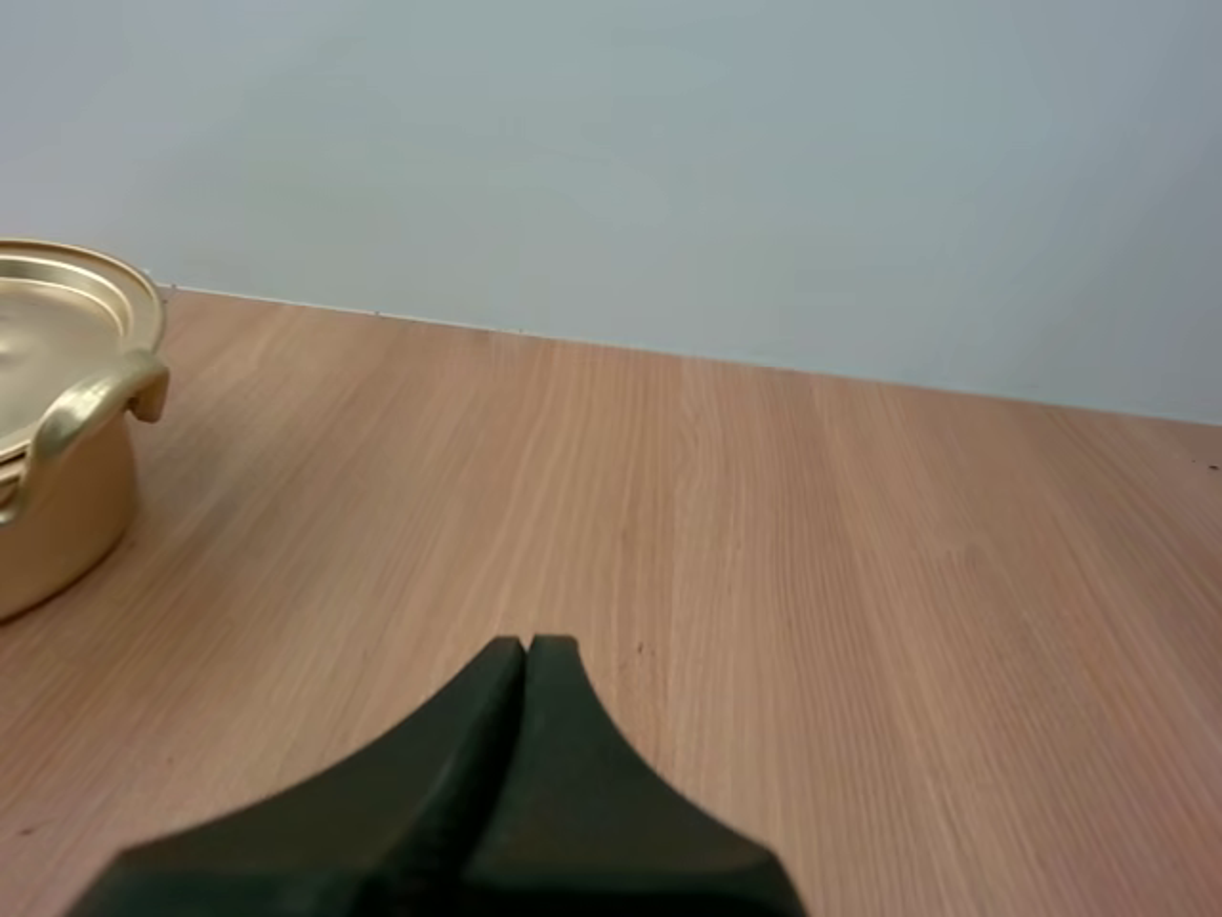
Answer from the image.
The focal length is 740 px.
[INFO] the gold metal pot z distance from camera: 28.5 cm.
